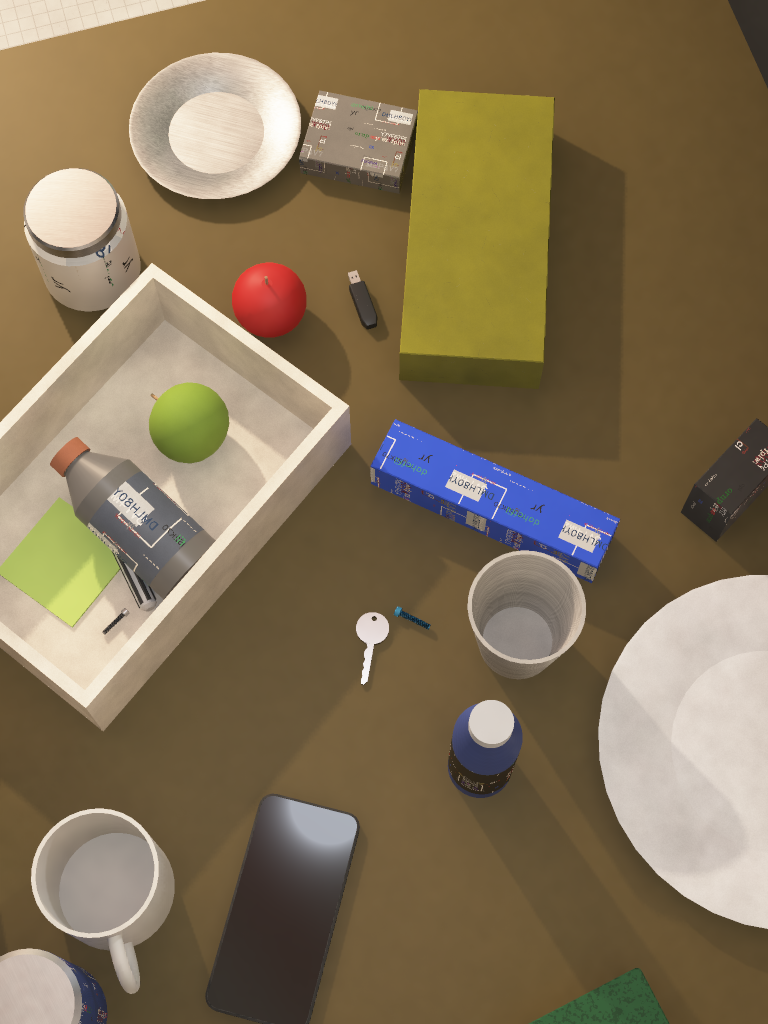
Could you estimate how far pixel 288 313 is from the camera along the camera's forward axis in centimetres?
129.1

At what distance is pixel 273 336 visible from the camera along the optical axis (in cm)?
130.9

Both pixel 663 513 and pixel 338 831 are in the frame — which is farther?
pixel 663 513

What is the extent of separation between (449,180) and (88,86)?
1.127 feet

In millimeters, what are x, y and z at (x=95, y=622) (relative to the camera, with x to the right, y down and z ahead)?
(-223, 85, 1242)

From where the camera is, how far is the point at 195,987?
3.772ft

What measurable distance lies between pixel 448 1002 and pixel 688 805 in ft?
0.746

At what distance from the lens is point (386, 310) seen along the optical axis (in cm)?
134.0

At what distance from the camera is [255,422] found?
4.269 ft

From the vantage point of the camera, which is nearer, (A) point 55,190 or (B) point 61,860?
(B) point 61,860

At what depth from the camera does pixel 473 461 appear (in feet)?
4.099

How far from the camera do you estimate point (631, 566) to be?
126.1 cm

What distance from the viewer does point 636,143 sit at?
1.397 m

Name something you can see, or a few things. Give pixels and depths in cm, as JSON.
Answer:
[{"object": "bottle", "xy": [484, 749], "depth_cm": 108.4}]

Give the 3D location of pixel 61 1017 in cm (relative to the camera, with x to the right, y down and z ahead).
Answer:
(-20.8, 32.6, 103.7)

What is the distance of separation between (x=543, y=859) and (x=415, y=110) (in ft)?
2.092

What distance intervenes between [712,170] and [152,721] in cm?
66.7

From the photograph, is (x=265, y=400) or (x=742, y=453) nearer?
(x=742, y=453)
